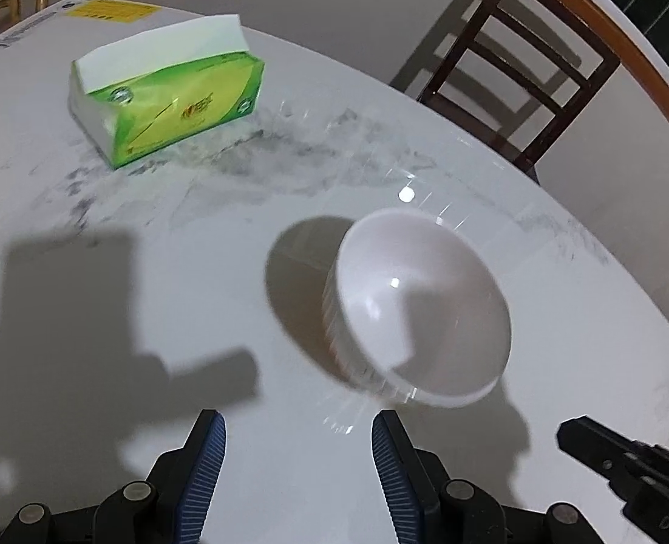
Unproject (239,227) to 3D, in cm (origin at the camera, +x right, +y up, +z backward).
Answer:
(-6.3, 3.1, -24.3)

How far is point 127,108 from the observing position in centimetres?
20.2

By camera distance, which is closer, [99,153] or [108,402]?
[108,402]

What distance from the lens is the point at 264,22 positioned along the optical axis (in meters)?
0.841

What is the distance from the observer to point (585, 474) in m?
0.258

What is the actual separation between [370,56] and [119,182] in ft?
2.882

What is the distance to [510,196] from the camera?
412 mm

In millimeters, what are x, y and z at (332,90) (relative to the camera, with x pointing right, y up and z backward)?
(2, 199, -376)

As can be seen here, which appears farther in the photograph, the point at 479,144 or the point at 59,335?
the point at 479,144

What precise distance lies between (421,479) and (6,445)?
20.2 cm

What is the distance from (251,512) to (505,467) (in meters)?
0.188

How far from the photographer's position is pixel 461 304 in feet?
0.778

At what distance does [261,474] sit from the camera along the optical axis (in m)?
0.172

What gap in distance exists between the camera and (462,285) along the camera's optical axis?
235 mm

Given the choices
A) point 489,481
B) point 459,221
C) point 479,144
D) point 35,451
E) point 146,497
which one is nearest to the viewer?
point 146,497

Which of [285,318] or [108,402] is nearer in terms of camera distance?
[108,402]

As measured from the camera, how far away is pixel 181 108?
0.754 feet

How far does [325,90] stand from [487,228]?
220mm

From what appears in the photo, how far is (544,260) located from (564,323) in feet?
0.246

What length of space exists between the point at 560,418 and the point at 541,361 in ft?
0.186

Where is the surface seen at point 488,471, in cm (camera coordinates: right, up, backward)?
(11.4, -13.6, -22.2)

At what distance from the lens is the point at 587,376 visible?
12.54 inches

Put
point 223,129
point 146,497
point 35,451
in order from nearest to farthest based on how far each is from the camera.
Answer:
point 146,497 → point 35,451 → point 223,129
